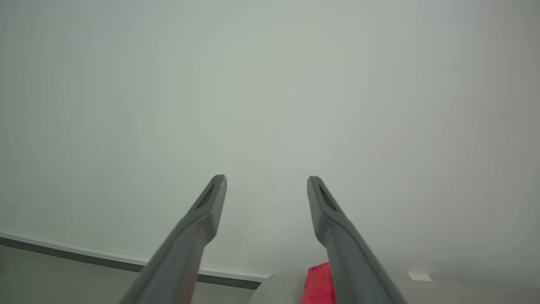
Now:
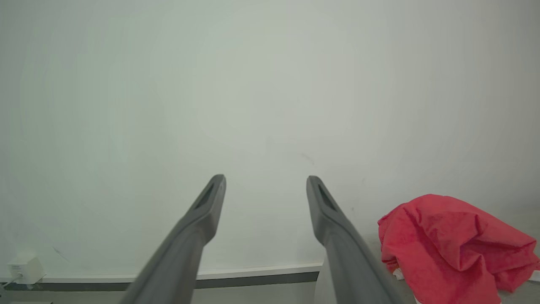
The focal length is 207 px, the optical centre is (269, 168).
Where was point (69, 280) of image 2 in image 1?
[41, 241]
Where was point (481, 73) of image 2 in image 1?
[467, 155]
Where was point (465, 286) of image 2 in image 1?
out of view
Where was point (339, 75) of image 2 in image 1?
[336, 124]
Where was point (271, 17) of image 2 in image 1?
[286, 55]
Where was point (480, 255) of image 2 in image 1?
out of view
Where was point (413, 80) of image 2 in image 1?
[403, 145]
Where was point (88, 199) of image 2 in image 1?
[75, 174]
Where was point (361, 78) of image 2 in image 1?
[355, 132]
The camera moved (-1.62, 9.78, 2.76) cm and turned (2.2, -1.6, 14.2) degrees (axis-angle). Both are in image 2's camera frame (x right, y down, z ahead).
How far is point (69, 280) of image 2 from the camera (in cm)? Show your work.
Match in image 1: (41, 241)
Lens distortion: too large to triangulate
Estimated depth ≈ 72.0 cm
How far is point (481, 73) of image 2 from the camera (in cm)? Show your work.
Match in image 1: (467, 155)
Lens distortion: too large to triangulate
Estimated depth ≈ 50.2 cm
